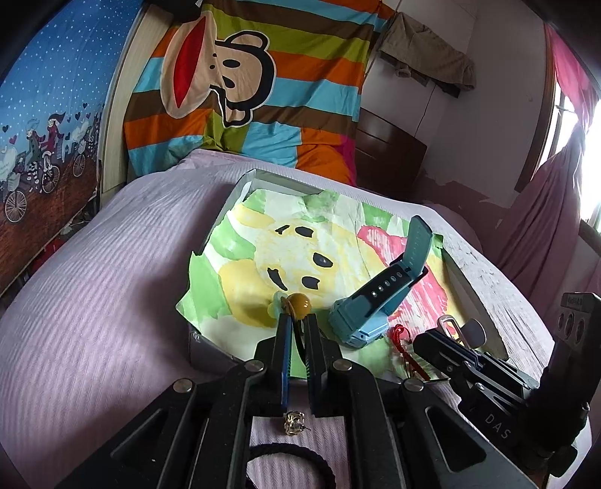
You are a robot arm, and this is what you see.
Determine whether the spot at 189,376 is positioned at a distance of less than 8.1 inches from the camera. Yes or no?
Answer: Yes.
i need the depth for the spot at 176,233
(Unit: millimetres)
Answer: Approx. 162 millimetres.
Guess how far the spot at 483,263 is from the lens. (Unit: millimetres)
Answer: Approx. 398 millimetres.
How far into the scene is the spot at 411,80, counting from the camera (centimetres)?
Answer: Approx. 113.3 centimetres.
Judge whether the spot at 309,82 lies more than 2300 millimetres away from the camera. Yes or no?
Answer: No.
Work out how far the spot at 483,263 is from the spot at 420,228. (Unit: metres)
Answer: Approx. 0.451 metres.
